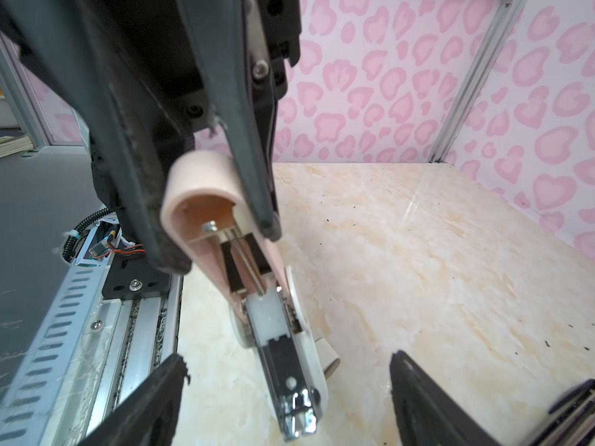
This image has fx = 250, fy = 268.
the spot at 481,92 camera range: 69.6 centimetres.
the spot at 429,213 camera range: 52.3 centimetres.
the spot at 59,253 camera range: 30.8 centimetres.
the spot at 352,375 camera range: 25.9 centimetres.
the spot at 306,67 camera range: 58.0 centimetres.
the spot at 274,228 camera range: 6.3 centimetres.
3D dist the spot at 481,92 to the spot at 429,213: 42.1 centimetres.
